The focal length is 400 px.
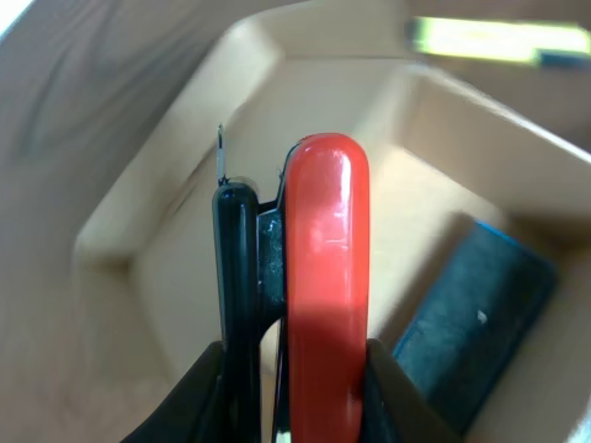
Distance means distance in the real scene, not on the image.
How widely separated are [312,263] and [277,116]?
0.238 m

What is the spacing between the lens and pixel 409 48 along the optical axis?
30.4cm

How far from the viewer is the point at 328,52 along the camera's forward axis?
0.311 meters

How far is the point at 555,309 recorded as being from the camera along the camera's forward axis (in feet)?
0.736

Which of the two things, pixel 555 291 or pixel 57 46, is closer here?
pixel 555 291

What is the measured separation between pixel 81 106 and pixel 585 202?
14.29 inches

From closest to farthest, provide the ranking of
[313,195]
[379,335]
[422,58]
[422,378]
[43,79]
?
[313,195], [422,378], [379,335], [422,58], [43,79]

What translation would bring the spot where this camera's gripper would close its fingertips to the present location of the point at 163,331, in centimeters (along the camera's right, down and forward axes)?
(-9.4, 4.6, 19.3)

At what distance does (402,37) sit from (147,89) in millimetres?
208

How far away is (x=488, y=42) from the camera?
282 millimetres

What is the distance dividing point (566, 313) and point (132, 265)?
282mm

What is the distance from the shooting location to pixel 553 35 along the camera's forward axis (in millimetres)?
276

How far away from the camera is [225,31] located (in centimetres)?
32.8

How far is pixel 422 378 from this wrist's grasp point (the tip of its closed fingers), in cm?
16.4

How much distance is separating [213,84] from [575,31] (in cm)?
26.3

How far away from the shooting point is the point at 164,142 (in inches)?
10.75

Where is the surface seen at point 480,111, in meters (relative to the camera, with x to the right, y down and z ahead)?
(0.089, -0.053, 0.193)

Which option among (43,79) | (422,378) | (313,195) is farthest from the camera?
(43,79)

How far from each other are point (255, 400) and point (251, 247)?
0.097 feet

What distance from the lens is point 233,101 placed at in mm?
291

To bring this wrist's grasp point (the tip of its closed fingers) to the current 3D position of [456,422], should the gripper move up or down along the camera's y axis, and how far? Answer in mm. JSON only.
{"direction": "down", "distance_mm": 79}

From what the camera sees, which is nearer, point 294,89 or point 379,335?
point 379,335

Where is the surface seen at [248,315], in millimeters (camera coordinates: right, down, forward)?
(-9, 18, 75)

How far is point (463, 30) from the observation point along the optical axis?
0.939 feet

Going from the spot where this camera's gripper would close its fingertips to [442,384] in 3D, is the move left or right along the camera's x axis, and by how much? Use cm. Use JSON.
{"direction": "right", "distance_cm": 8.6}

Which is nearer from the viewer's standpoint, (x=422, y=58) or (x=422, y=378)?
(x=422, y=378)

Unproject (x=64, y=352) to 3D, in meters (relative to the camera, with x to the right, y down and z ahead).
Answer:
(-0.173, 0.099, 0.295)
